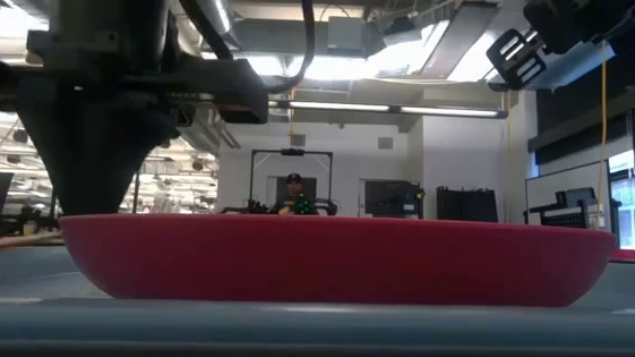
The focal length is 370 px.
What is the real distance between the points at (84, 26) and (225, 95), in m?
0.082
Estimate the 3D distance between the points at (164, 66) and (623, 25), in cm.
42.9
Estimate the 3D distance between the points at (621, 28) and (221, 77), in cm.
42.4
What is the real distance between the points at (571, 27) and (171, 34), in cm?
31.4
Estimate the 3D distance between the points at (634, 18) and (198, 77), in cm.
43.6
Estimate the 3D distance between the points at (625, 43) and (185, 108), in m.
0.462
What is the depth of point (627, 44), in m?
0.401
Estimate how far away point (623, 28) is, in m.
0.381
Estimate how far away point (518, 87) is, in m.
0.371
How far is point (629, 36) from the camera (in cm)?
39.8
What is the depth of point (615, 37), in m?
0.407
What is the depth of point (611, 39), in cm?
40.9
